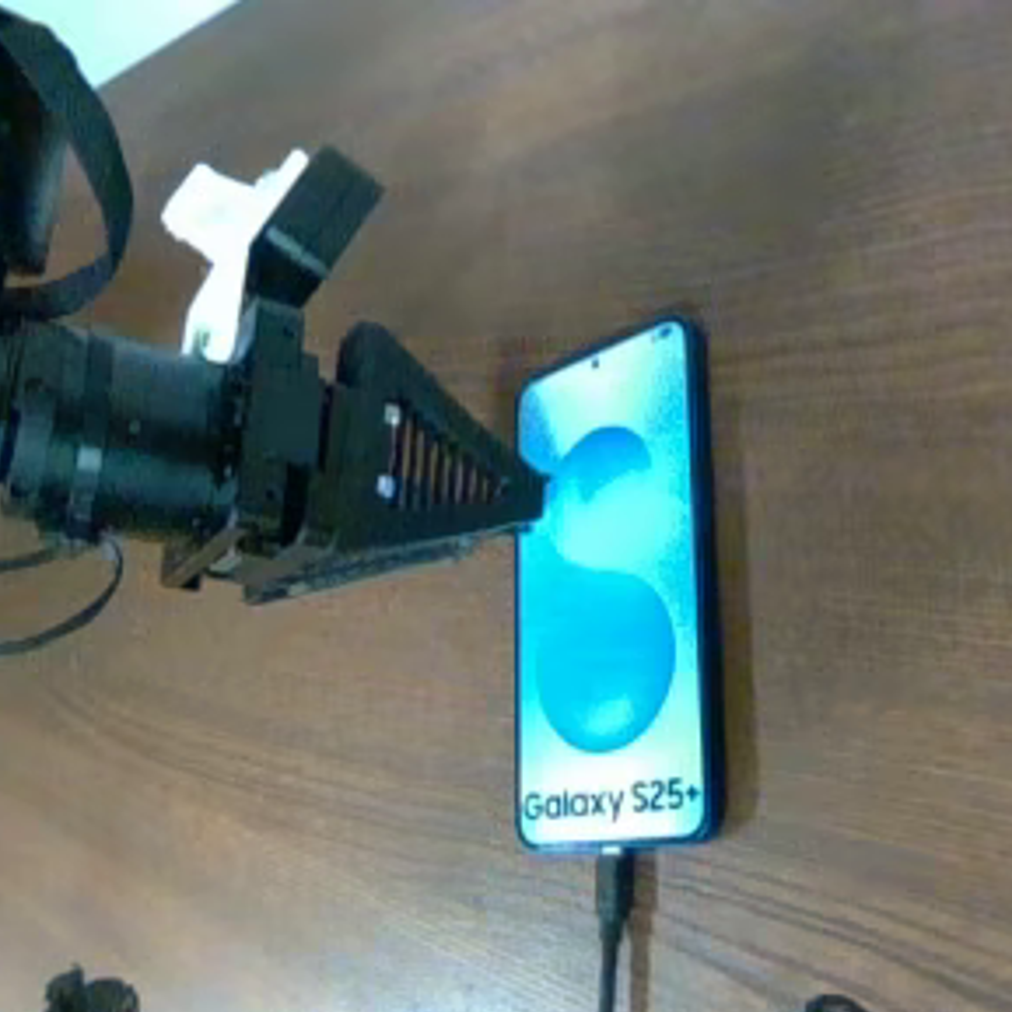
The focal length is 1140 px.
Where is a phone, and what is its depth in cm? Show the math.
Location: (614, 555)
Edge pixels: (604, 343), (622, 850)
Size in the image = √((622 - 604)² + (850 - 343)²) = 507 px
Physical size ≈ 16.1 cm
Distance from the camera = focal length · physical size / size in the image = 1140 · 16.1 / 507 = 36.2 cm
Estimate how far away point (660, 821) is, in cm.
32.1
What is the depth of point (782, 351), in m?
0.330
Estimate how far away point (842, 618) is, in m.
0.301
